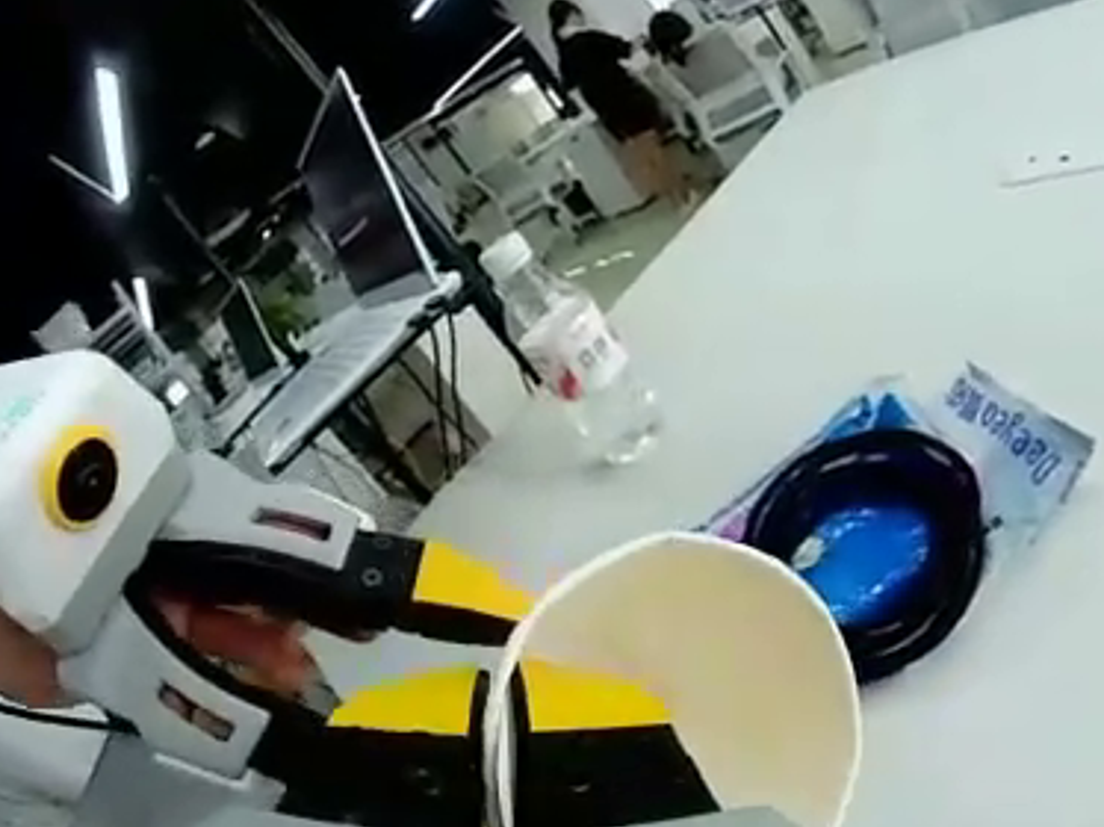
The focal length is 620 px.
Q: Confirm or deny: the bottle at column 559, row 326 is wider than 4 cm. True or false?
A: true
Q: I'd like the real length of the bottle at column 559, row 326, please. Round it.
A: about 17 cm
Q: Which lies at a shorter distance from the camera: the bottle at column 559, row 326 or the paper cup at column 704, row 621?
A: the paper cup
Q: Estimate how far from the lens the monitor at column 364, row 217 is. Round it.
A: about 70 cm
